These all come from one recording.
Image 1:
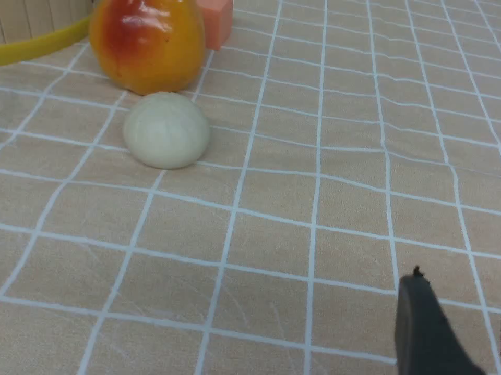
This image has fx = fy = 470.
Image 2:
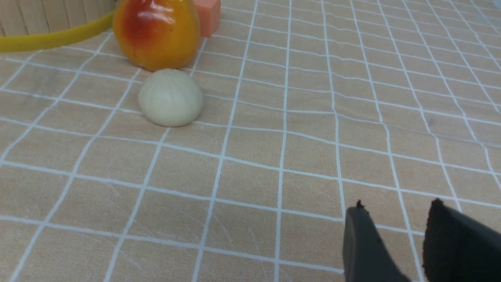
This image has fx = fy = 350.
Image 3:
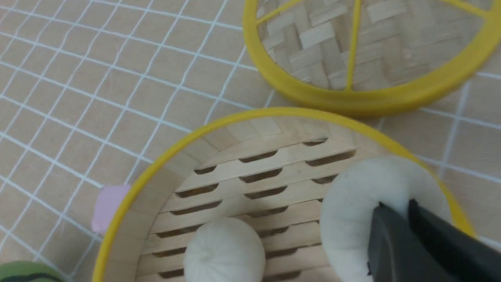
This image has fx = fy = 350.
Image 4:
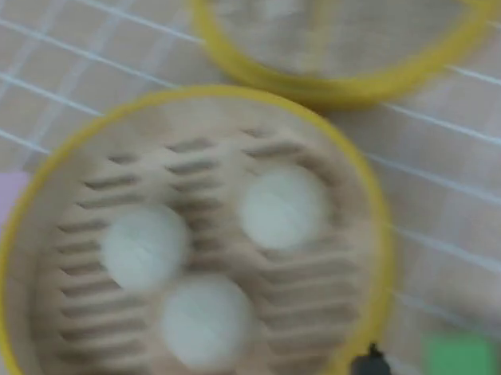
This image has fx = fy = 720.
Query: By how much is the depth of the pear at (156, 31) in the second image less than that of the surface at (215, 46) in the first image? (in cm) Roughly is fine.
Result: 11cm
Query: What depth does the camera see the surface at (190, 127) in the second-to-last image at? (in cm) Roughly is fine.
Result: 36cm
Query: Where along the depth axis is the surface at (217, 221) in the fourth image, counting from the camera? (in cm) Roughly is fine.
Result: 44cm
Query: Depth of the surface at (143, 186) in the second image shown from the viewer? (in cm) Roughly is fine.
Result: 25cm
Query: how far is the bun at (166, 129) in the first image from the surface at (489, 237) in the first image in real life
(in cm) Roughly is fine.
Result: 21cm
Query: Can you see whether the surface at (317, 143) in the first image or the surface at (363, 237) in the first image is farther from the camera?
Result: The surface at (317, 143) in the first image
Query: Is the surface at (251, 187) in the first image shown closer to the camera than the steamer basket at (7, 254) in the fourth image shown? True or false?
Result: True
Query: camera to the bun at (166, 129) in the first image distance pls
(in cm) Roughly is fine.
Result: 28cm
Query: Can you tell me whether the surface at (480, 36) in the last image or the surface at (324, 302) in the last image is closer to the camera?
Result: The surface at (324, 302) in the last image
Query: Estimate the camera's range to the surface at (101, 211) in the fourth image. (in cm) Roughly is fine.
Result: 44cm
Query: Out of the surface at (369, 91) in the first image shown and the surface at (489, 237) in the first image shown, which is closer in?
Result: The surface at (489, 237) in the first image shown
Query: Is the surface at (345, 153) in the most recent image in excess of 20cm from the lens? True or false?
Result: True
